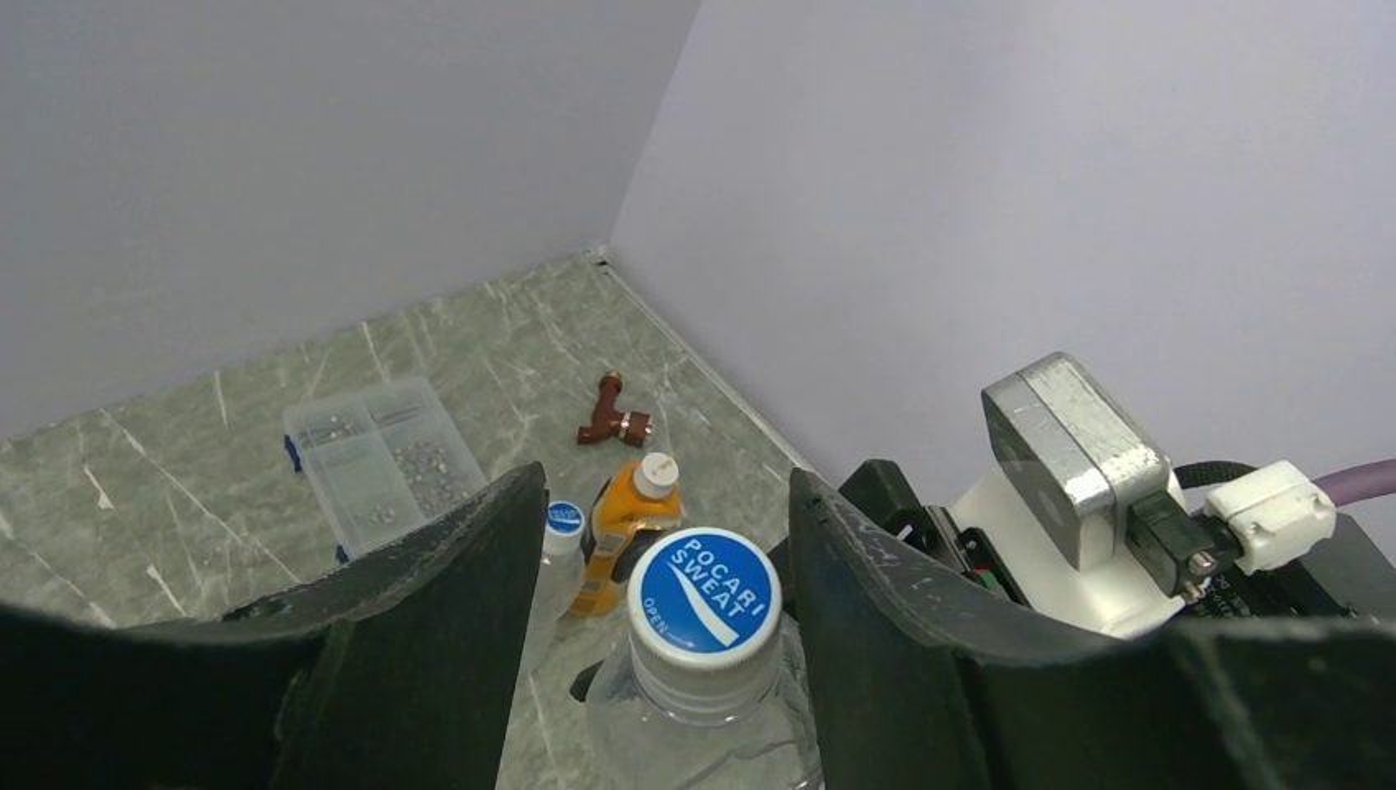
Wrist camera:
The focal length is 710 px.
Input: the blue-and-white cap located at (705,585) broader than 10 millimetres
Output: yes
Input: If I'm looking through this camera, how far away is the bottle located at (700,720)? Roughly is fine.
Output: about 140 millimetres
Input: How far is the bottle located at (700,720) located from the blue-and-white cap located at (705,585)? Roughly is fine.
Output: about 29 millimetres
